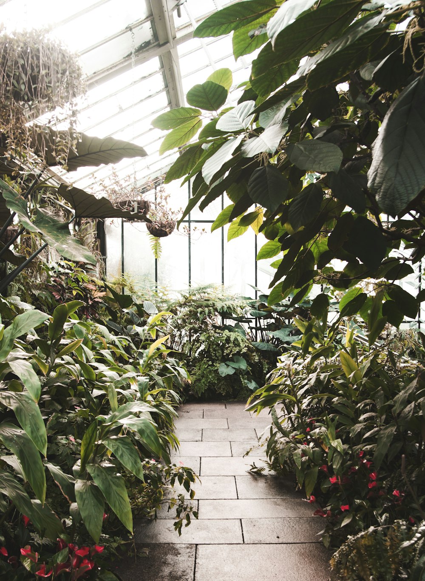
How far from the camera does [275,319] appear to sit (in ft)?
20.9

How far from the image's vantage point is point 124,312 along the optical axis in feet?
15.1

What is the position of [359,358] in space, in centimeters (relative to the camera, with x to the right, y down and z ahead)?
(97, 45, 270)

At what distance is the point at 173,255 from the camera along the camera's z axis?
7188mm

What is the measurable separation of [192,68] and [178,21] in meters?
1.01

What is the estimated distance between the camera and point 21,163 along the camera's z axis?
271 cm

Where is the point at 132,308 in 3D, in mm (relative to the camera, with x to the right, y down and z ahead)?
(-936, 212, 4797)

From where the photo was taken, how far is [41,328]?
2740mm

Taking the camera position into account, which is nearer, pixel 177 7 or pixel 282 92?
pixel 282 92

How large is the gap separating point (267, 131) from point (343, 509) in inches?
73.8

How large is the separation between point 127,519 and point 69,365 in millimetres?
737

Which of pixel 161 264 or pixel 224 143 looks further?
pixel 161 264

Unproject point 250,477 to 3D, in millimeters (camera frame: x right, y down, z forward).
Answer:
(255, 1242, 2709)

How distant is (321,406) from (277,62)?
2.40 m

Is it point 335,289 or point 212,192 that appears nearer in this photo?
point 212,192

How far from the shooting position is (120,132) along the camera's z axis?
4.79 metres

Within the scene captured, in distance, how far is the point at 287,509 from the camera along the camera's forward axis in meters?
2.26

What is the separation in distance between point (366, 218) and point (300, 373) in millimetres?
2442

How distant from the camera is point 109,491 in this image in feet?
4.21

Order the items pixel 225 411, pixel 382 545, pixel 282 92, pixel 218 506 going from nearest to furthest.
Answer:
pixel 282 92 → pixel 382 545 → pixel 218 506 → pixel 225 411

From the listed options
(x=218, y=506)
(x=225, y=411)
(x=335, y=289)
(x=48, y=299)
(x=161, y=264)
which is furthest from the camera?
(x=161, y=264)

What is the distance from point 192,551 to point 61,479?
0.87 meters

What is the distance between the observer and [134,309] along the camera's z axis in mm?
4859
